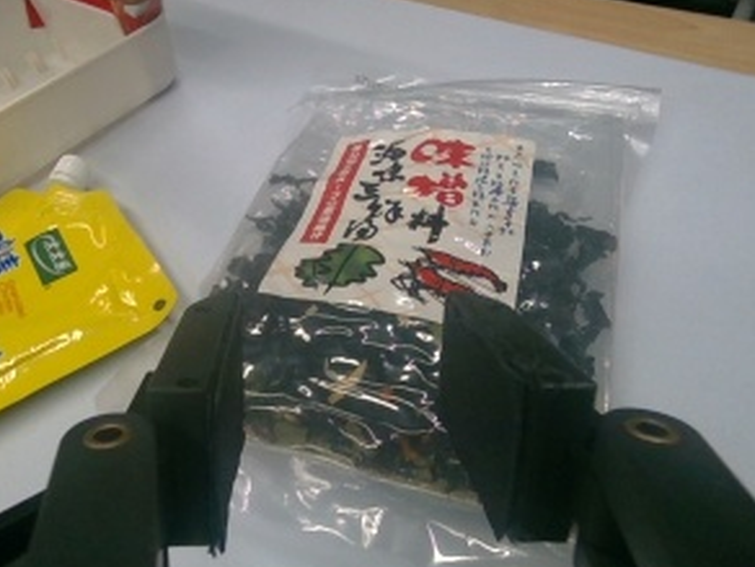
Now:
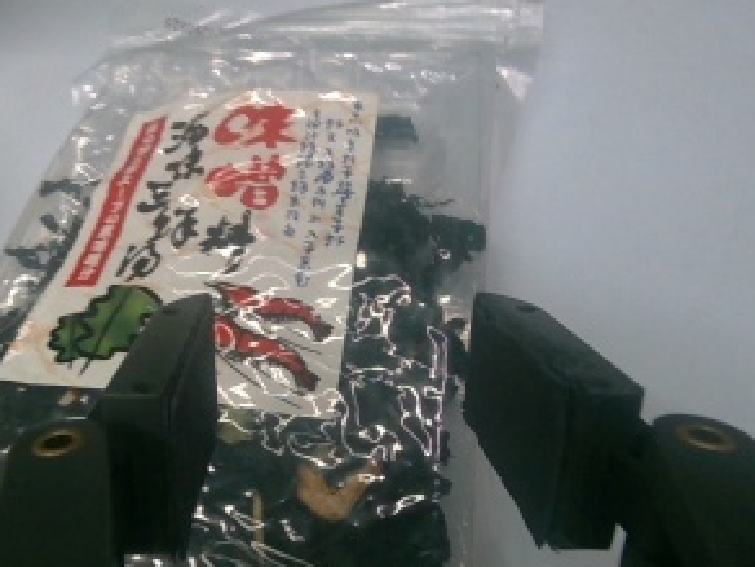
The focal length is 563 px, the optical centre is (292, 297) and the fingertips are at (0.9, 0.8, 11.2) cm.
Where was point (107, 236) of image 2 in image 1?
[330, 213]
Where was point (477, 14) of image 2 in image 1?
[608, 97]
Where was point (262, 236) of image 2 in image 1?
[453, 223]
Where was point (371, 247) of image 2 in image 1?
[533, 239]
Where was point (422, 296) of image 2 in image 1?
[570, 275]
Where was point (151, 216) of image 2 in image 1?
[365, 203]
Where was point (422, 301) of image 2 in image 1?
[569, 278]
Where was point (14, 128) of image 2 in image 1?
[230, 139]
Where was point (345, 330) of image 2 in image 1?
[516, 288]
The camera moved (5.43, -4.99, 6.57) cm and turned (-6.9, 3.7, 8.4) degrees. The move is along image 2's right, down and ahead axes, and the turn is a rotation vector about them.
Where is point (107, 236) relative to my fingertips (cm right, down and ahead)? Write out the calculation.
In image 1: (330, 213)
Lens distortion: small
With the camera's turn undone = (330, 213) rotated by (6.9, -3.7, -8.4) degrees = (276, 140)
Shift in x = 276 - 107 = 169 px
Pixels from centre = 276 - 292 = -16 px
Depth = (focal length × move right - pixels from centre × move ahead) / shift = (563 × 5.43 - (-16) × 6.57) / 169 = (3057.09 - (-105.12)) / 169 = 3162.21 / 169 = 18.7 cm
Right of the camera = (x - centre x) × depth / focal length = (107 - 292) × 18.7 / 563 = -6.1 cm
Down from the camera = (y - centre y) × depth / focal length = (236 - 297) × 18.7 / 563 = -2.0 cm
From the fingertips = (right, down, depth) - fingertips = (-6.1, -2.0, 18.7) - (0.9, 0.8, 11.2) = (-7.0, -2.8, 7.5) cm
Between the fingers? no
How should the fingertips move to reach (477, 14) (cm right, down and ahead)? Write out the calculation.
In image 1: (608, 97)
Lens distortion: small
With the camera's turn undone = (608, 97) rotated by (6.9, -3.7, -8.4) degrees = (540, -18)
Shift in x = 540 - 477 = 63 px
Pixels from centre = 540 - 292 = 248 px
Depth = (focal length × move right - pixels from centre × move ahead) / shift = (563 × 5.43 - 248 × 6.57) / 63 = (3057.09 - 1629.36) / 63 = 1427.73 / 63 = 22.7 cm
Right of the camera = (x - centre x) × depth / focal length = (477 - 292) × 22.7 / 563 = 7.5 cm
Down from the camera = (y - centre y) × depth / focal length = (14 - 297) × 22.7 / 563 = -11.4 cm
From the fingertips = (right, down, depth) - fingertips = (7.5, -11.4, 22.7) - (0.9, 0.8, 11.2) = (6.6, -12.2, 11.5) cm
Between the fingers? no
